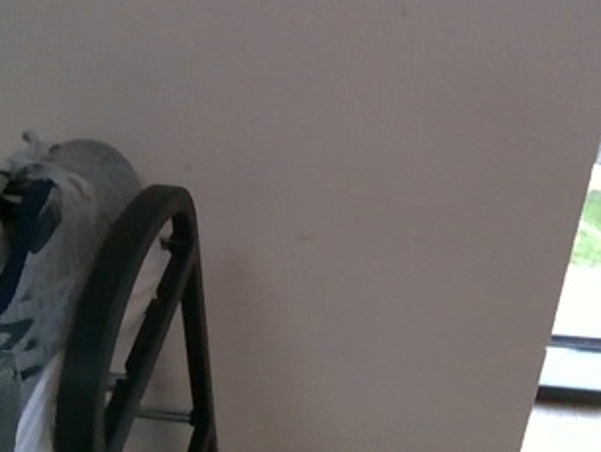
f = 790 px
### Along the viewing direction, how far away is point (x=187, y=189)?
525 mm.

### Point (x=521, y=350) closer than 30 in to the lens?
Yes.

